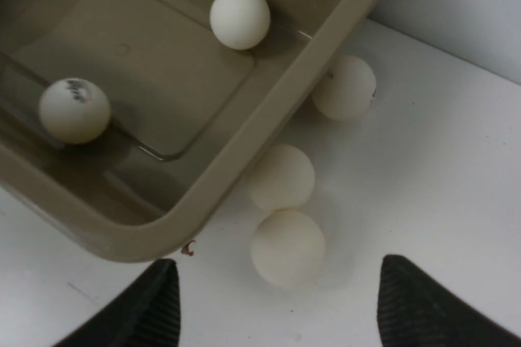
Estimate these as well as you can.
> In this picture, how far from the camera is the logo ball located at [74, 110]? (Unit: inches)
The camera is 10.8 in from the logo ball located at [74, 110].
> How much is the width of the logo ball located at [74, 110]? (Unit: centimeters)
I'd put it at 4.1 cm.
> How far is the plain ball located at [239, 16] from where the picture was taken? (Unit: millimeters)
Depth: 304 mm.
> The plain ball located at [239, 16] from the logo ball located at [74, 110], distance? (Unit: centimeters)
They're about 12.0 cm apart.
